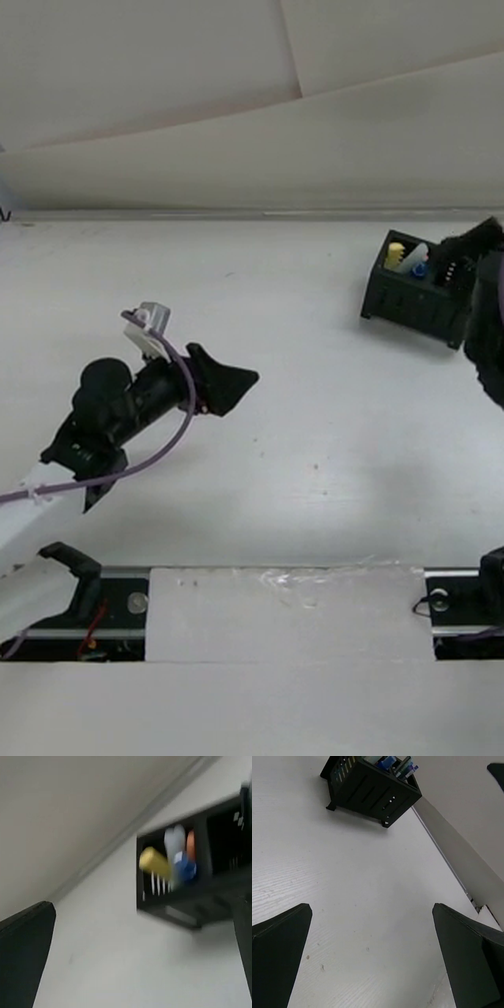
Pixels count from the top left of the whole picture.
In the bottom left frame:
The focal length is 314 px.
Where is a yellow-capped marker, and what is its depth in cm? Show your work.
Position in the image: (154, 861)
Edge pixels: (152, 873), (161, 854)
Size in pixels = sqrt((161 - 152)^2 + (873 - 854)^2) = 21 px
Actual size ≈ 2.6 cm
Depth = focal length * actual size / size in pixels = 314 * 2.6 / 21 = 38.9 cm
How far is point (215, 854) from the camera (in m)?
0.347
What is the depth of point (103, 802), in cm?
59.6
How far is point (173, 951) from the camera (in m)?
0.471
